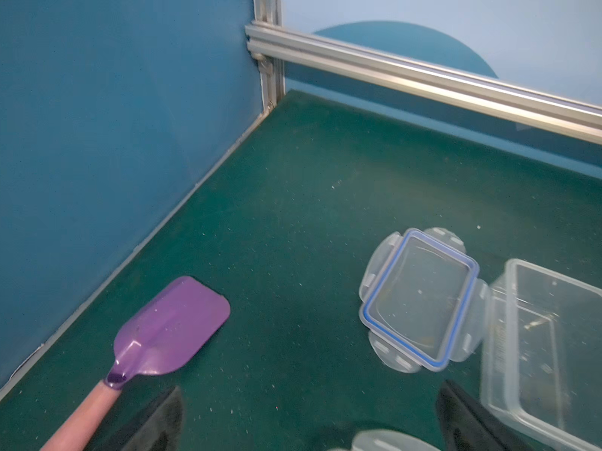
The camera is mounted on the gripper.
how far apart the spot at pixel <364, 427> and the spot at pixel <417, 226>
I need it in inches.
=> Approximately 8.5 inches.
Estimate the distance from the camera to the spot at pixel <479, 117>. I need it in inches.
=> Its depth is about 15.3 inches.
So how far away from us is the spot at pixel <183, 257> in this picture in inches?
=> It's roughly 11.2 inches from the lens.
